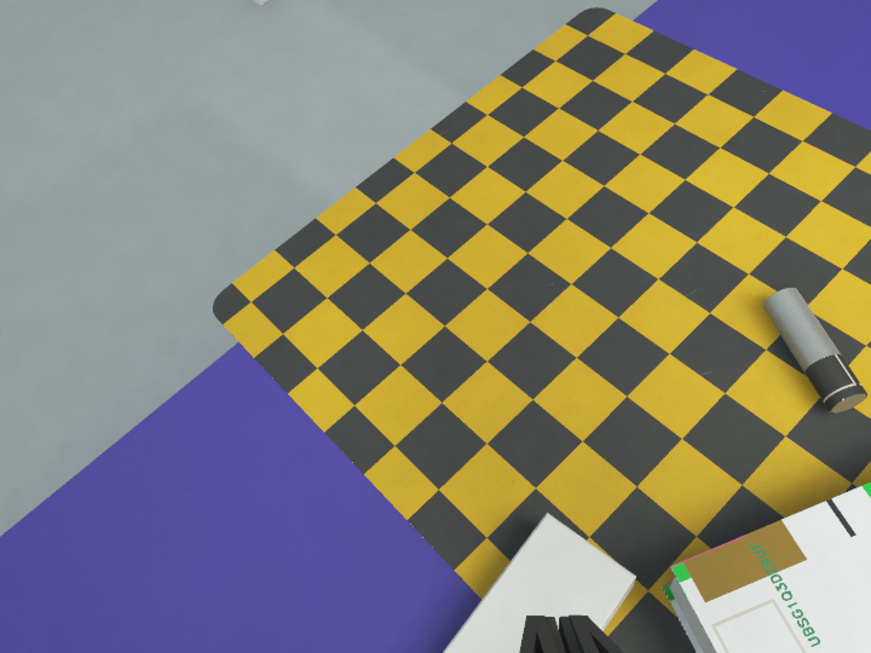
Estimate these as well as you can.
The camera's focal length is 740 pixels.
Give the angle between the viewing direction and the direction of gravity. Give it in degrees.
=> 33°
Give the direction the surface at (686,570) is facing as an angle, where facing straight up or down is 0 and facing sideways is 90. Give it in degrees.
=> 0°
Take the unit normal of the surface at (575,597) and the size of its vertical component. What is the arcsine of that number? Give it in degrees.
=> 90°
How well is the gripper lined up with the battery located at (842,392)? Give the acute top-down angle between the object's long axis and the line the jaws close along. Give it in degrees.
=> 76°
